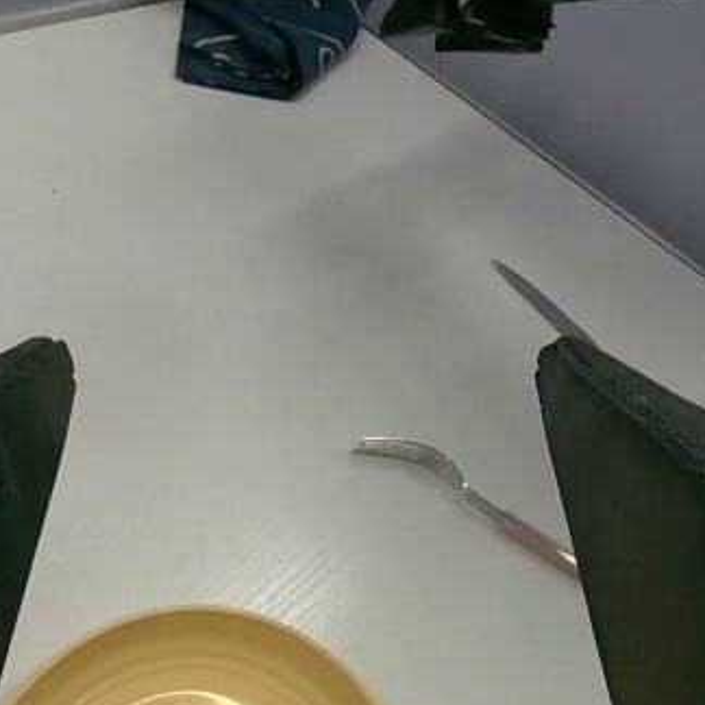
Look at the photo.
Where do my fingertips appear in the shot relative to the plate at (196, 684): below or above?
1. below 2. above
2
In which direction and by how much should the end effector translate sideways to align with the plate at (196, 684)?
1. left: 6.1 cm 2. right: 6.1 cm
1
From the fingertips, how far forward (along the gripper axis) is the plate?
1.2 cm
